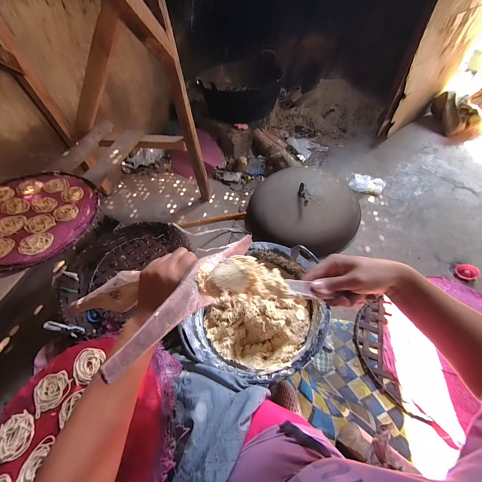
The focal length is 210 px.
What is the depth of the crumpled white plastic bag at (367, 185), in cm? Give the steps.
Edge pixels: (349, 181), (384, 188)
Physical size ≈ 18.4 cm
Size in the image = √((384 - 349)² + (188 - 181)²) = 36 px
Depth = focal length × physical size / size in the image = 210 × 18.4 / 36 = 107.3 cm
